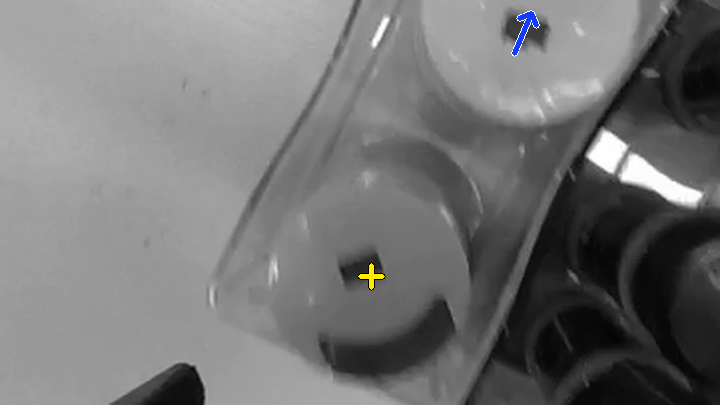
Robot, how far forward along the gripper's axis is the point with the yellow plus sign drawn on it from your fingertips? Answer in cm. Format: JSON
{"answer_cm": 2.9}

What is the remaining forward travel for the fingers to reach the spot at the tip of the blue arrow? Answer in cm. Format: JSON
{"answer_cm": 6.4}

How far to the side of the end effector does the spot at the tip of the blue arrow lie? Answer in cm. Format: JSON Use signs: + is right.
{"right_cm": 2.6}

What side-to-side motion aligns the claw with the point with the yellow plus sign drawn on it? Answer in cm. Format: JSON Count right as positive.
{"right_cm": -0.8}

